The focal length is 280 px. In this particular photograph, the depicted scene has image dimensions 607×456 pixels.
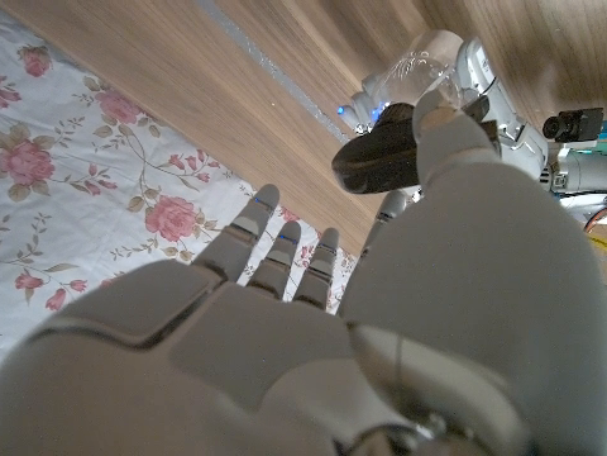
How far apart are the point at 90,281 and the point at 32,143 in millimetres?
198

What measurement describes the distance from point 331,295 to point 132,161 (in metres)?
0.510

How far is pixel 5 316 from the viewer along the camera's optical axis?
1.293 feet

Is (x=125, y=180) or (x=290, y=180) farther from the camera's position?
(x=290, y=180)

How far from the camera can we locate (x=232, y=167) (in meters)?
0.609

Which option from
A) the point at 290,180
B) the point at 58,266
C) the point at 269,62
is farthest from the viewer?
the point at 290,180

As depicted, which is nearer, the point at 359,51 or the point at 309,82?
the point at 359,51

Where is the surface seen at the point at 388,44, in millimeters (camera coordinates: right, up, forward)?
(101, 197, 326)

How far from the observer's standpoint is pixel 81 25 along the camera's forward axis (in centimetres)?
42.6

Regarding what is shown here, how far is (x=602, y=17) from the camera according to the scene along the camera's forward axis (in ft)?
0.803

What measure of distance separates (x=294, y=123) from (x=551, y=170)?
347mm

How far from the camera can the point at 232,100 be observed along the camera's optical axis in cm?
46.1

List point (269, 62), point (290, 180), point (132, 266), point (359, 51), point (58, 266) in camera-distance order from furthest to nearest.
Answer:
point (290, 180) > point (132, 266) > point (58, 266) > point (269, 62) > point (359, 51)

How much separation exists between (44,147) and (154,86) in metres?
0.175

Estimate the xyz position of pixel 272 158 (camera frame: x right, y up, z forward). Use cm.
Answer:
(-5.6, 12.1, 55.1)

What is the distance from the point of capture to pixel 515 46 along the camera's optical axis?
286mm

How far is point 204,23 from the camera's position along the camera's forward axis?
37.2 cm

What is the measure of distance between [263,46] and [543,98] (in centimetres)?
35.1

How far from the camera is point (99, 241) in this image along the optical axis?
46.6cm

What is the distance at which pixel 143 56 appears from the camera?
43.8cm

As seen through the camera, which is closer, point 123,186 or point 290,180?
point 123,186

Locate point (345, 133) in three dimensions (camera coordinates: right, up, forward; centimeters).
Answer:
(7.0, 13.9, 45.0)

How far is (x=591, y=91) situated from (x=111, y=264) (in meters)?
0.681
